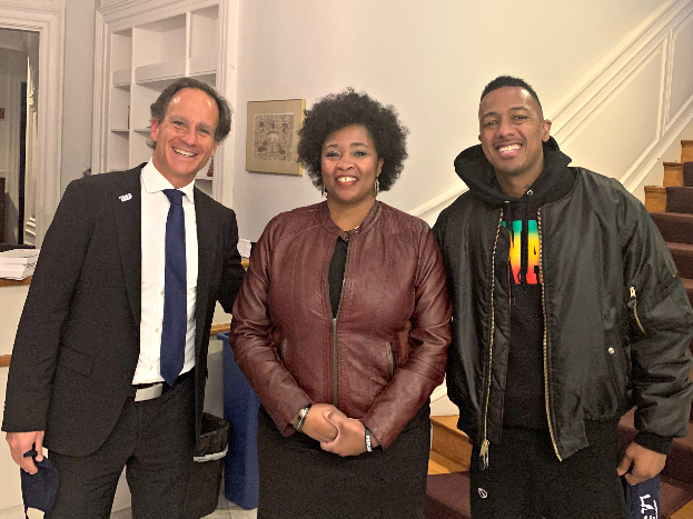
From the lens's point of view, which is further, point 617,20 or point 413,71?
point 617,20

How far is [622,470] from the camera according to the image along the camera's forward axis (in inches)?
65.9

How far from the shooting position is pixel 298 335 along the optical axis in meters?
1.63

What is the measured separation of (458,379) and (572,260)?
0.44m

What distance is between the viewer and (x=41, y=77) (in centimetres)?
598

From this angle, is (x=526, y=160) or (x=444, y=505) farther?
(x=444, y=505)

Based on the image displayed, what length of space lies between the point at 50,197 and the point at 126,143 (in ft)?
2.87

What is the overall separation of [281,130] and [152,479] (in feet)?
8.87

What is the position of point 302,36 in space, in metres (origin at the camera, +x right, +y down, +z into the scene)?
(-0.28, -1.39, 3.97)

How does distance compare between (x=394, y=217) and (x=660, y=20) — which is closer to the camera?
(x=394, y=217)

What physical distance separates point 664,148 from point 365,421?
4352 mm

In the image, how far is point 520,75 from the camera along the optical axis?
12.8 feet

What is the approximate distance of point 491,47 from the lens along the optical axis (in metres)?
3.74

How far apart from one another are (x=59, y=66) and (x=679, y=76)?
17.8 ft

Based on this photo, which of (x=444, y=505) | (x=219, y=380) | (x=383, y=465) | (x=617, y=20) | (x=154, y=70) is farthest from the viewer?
(x=154, y=70)

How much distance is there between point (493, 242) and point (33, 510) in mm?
2354

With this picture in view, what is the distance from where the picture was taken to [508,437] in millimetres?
1671

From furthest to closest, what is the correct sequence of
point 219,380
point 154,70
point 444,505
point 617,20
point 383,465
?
point 154,70 → point 617,20 → point 219,380 → point 444,505 → point 383,465

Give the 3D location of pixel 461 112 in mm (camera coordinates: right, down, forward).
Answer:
(665, -852, 3685)

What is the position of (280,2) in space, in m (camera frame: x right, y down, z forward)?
(-0.42, -1.66, 4.11)

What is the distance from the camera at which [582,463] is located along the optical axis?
5.29 feet

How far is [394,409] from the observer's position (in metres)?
1.57

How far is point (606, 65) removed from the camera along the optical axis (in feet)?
14.3
